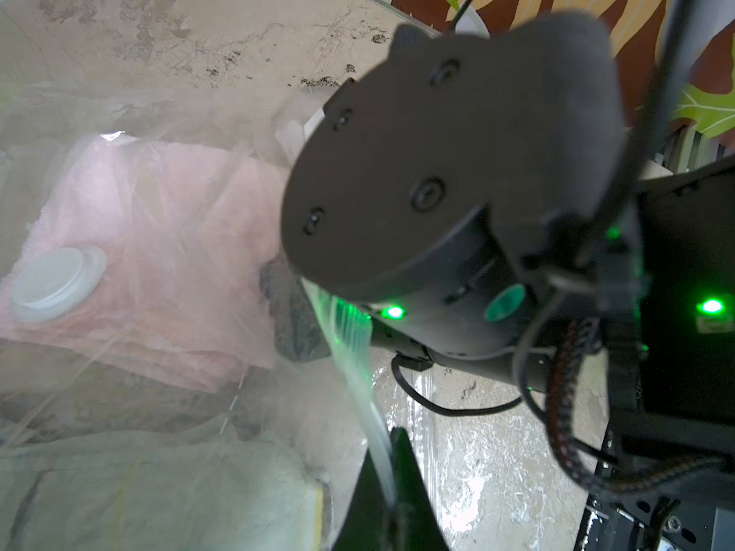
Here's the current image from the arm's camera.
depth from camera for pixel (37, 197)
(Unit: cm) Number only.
28.1
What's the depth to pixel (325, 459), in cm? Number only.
22.5
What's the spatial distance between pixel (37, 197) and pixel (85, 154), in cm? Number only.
4.9
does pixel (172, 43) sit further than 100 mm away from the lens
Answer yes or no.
yes
